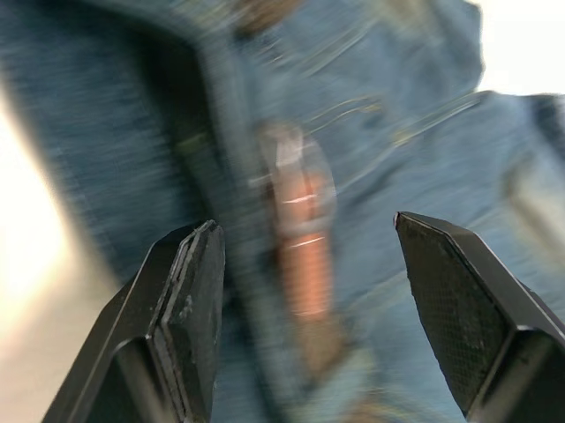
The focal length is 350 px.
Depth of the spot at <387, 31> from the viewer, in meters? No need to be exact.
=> Looks like 0.30 m.
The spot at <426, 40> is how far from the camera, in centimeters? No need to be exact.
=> Maybe 31 cm.
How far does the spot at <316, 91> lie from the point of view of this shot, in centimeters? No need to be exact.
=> I'd estimate 22 cm.
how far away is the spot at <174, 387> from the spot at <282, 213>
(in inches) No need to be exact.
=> Just about 3 in.
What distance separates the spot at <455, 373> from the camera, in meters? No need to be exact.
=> 0.07 m or so.
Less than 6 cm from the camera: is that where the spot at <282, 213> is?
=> No
